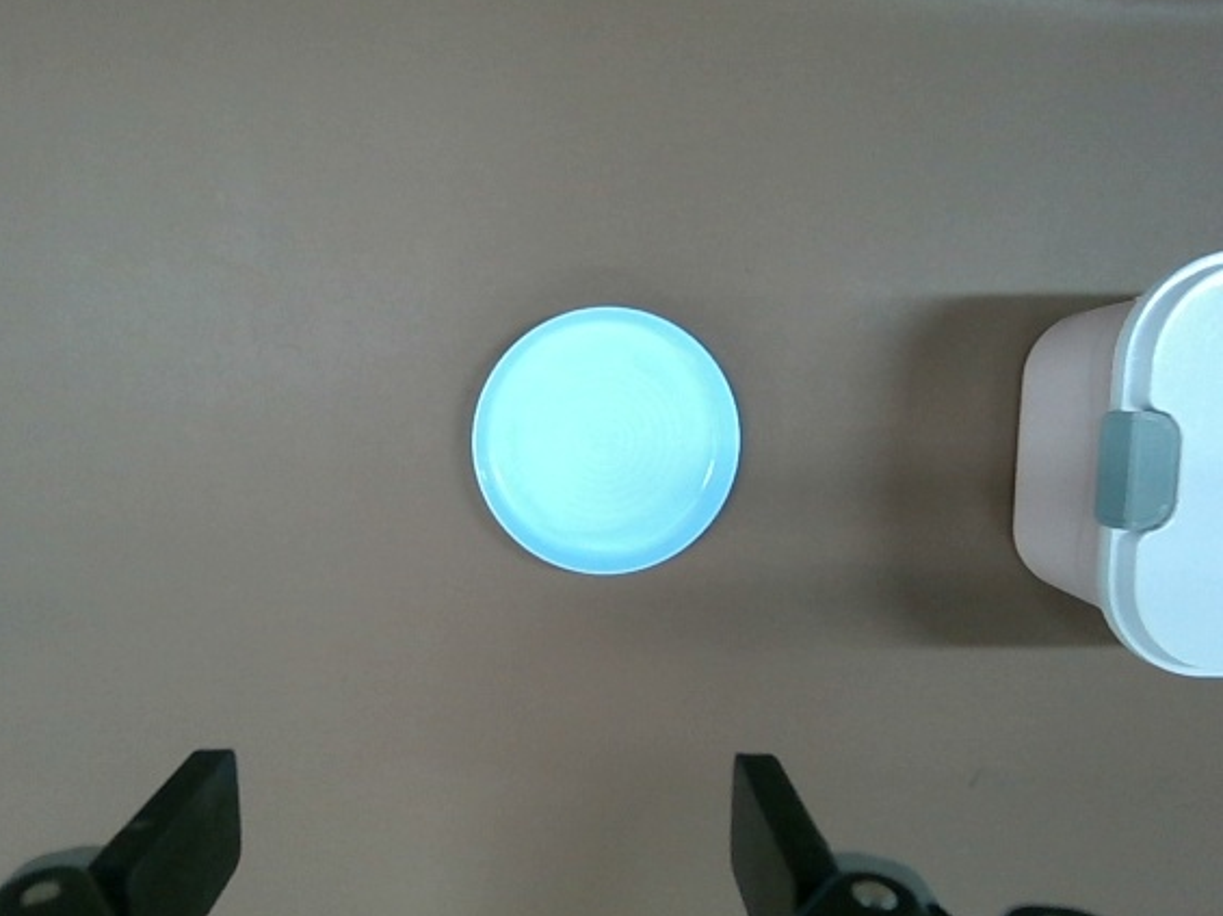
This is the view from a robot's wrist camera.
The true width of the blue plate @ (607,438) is 188 mm.
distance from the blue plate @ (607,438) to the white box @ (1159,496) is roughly 325 mm
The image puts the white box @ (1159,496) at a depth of 454 mm.
